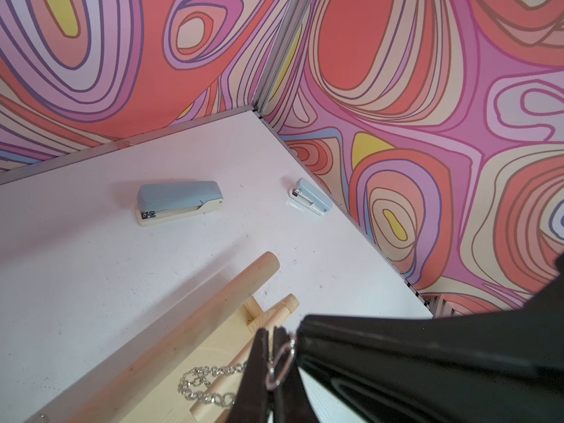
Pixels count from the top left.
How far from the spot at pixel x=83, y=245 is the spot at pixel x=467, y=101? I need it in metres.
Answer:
about 0.70 m
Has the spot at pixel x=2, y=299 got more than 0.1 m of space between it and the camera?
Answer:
yes
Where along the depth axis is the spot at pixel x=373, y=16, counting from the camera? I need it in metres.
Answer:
about 0.49 m
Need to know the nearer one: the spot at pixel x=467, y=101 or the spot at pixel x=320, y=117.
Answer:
the spot at pixel x=467, y=101
